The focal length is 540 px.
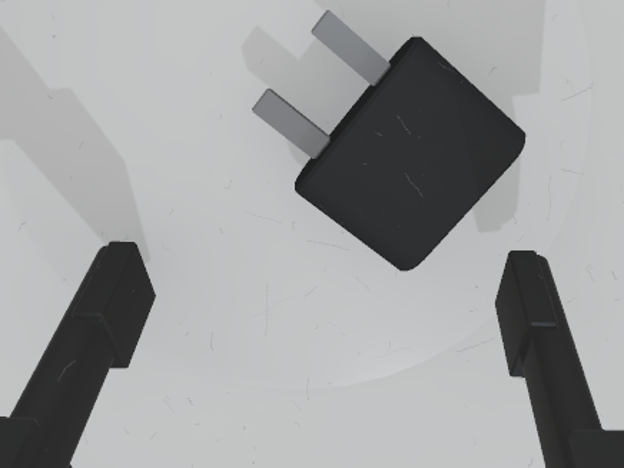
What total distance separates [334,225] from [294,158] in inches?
0.83

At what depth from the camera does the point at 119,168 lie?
0.143 m

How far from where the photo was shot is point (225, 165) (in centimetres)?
14.2

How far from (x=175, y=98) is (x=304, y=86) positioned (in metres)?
0.032

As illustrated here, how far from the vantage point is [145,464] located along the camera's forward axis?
16.5 centimetres

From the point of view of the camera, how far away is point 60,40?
5.22 inches

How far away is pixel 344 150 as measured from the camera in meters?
0.122

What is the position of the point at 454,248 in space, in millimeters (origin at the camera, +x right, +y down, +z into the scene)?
(40, 4, 148)

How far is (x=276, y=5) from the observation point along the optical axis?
0.128 meters

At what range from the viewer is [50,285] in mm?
154

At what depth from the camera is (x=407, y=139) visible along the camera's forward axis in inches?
4.74

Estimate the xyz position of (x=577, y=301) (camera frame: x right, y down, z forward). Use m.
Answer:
(0.076, 0.019, 0.149)

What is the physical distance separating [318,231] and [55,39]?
0.254 ft
